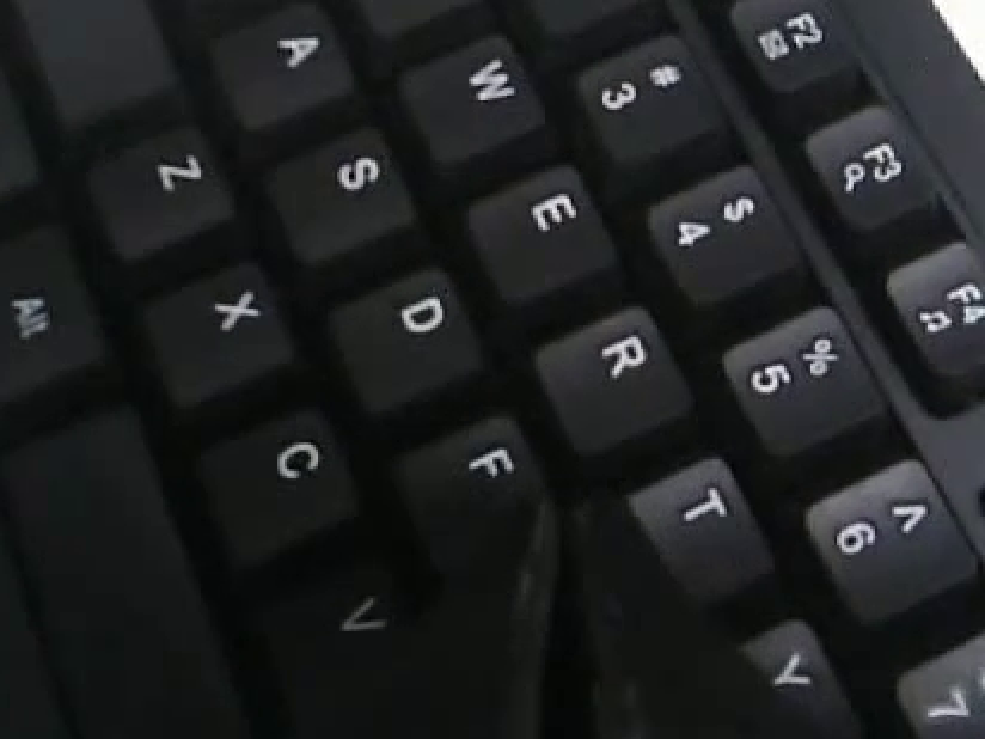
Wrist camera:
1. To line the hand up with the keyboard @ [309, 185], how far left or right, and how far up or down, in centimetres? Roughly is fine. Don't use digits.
three centimetres to the left / four centimetres up
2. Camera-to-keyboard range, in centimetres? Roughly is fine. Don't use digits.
fourteen centimetres
